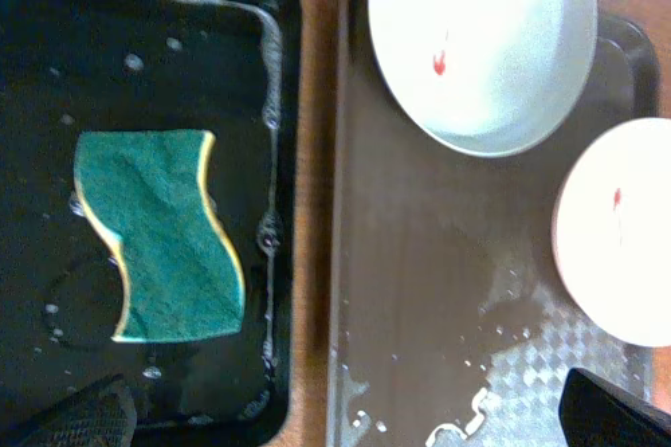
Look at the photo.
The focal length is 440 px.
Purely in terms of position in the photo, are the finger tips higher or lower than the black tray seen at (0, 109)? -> lower
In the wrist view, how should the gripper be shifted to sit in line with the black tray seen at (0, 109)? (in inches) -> left 7.4, up 1.4
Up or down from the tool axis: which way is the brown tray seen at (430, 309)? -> down
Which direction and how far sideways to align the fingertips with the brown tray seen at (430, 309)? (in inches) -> right 2.3
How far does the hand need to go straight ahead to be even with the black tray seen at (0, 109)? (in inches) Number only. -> 6.6
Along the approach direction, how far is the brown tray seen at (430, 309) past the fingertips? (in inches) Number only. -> 7.6
